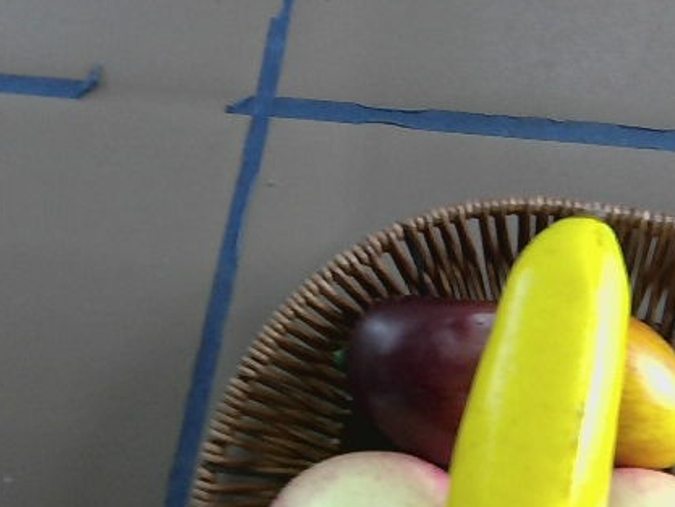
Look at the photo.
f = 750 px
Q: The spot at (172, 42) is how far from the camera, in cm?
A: 36.9 cm
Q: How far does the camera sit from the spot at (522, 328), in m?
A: 0.209 m
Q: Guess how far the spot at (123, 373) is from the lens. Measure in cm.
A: 33.7 cm
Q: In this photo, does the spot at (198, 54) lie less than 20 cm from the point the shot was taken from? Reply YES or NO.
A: NO
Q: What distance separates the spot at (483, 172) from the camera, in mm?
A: 324 mm
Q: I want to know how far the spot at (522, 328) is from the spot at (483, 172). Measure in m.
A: 0.128 m
